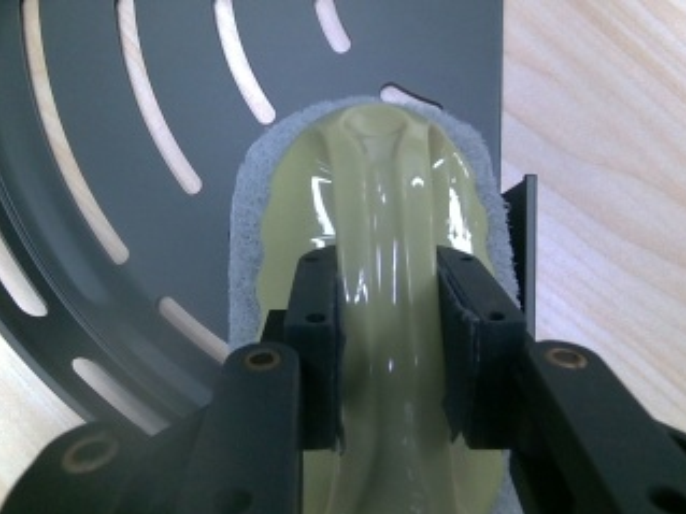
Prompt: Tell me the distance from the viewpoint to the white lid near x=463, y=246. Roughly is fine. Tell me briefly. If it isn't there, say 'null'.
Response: null

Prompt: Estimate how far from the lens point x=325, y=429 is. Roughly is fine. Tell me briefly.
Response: The depth is 8 cm.

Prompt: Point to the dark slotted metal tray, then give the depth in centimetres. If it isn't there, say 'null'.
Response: x=104, y=130, 19 cm

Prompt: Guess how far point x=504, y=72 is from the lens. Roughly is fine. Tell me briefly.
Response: Its depth is about 18 cm.

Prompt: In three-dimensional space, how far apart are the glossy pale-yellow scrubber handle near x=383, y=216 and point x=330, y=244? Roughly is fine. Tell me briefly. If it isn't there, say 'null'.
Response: Somewhere around 2 cm.

